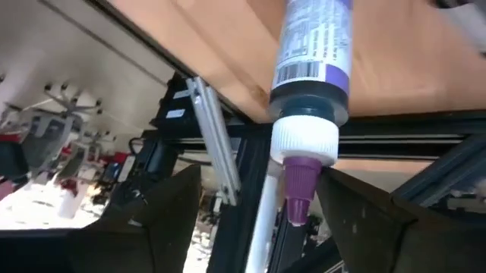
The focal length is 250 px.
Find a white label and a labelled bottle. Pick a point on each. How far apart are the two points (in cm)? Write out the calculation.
White label: at (316, 31), depth ≈ 11.6 cm
Labelled bottle: at (309, 93), depth ≈ 10.3 cm
Offset in the image plane ≈ 3.2 cm
Depth offset = 11.6 − 10.3 = 1.3 cm
Straight-line distance = √(offset in the image plane² + depth offset²) = √(3.2² + 1.3²) = 3.5 cm
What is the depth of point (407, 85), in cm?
17.4
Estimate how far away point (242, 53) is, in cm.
18.8
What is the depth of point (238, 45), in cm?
18.1
